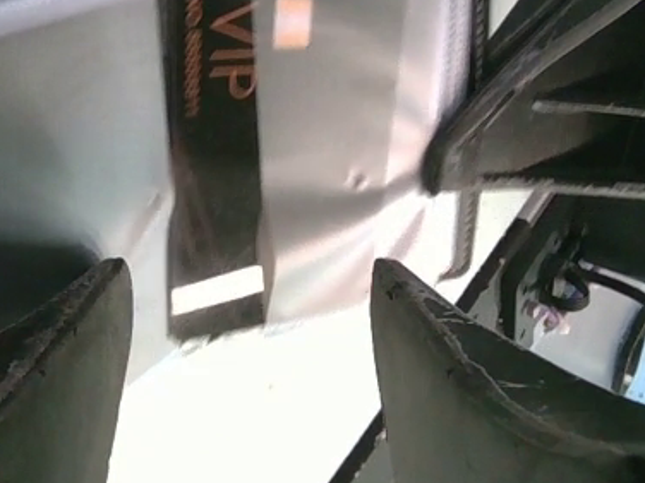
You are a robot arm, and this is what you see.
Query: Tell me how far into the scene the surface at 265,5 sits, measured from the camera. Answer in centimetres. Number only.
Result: 15.0
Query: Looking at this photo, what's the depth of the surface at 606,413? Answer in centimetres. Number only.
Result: 7.6
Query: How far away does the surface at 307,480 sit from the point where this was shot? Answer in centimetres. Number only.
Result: 29.2
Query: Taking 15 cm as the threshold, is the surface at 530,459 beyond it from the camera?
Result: no
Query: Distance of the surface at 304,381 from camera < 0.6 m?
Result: yes
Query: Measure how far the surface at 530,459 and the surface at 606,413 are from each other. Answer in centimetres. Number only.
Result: 1.5
